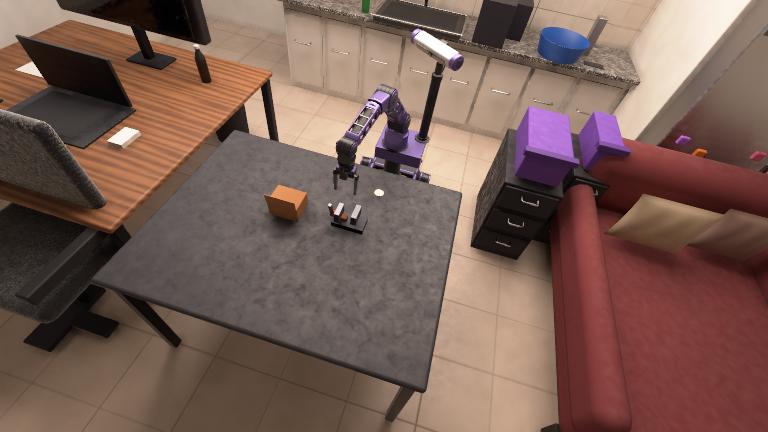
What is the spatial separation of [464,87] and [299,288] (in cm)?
265.7

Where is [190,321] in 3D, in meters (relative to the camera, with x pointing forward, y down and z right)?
(2.116, 0.642, -1.177)

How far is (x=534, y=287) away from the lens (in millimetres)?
2543

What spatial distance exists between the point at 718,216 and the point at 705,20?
132.1 centimetres

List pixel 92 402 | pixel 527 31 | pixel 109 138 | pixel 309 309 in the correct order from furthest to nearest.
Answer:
pixel 527 31 > pixel 109 138 > pixel 92 402 > pixel 309 309

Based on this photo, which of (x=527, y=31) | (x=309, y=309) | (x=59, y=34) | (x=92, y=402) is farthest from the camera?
(x=527, y=31)

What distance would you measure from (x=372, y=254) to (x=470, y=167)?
201.8cm

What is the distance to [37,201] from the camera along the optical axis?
1.656 meters

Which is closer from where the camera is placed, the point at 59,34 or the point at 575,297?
the point at 575,297

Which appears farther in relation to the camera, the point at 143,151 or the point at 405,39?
the point at 405,39

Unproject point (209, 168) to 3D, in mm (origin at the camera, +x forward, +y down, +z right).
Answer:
(1847, -252, -926)

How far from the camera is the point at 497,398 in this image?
6.665 feet

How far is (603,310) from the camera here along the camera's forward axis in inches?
67.10

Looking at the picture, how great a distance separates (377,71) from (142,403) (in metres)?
3.146

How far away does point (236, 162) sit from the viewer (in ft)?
6.223

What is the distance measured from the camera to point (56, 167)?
57.67 inches

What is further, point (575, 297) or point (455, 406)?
point (455, 406)

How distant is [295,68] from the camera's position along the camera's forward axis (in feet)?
12.040

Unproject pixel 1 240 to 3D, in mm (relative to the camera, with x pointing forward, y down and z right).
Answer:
(1724, 121, -1896)

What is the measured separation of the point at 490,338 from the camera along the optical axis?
2.259 meters

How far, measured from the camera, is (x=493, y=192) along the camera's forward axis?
7.891 ft

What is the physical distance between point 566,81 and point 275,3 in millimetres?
3513

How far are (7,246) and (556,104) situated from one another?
12.891ft
